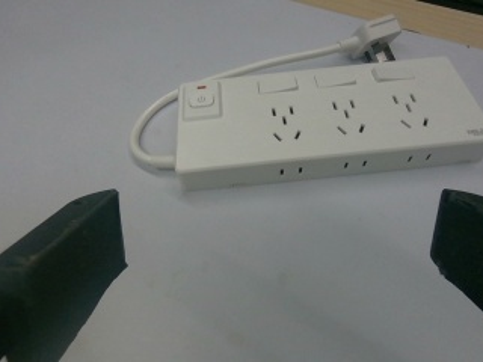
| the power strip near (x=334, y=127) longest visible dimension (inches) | 9.9 |
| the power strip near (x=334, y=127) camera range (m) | 0.226 |
